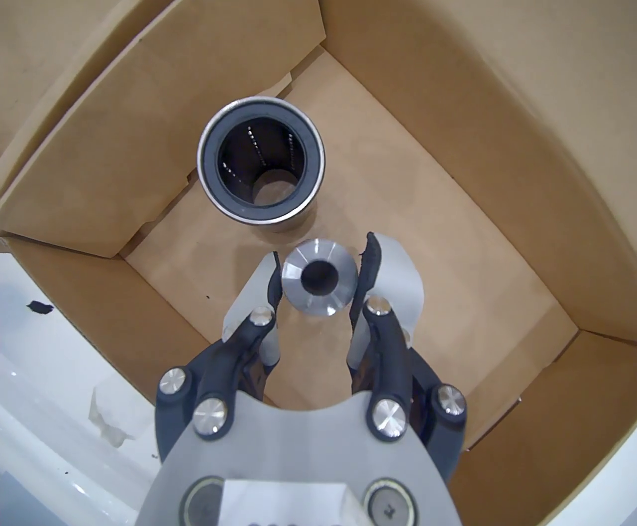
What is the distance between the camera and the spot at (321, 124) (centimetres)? 15.3 cm.
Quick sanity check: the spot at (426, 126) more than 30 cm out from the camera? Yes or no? No.
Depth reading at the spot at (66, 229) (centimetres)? 12.0 cm.
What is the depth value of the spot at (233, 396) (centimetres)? 6.3 cm.
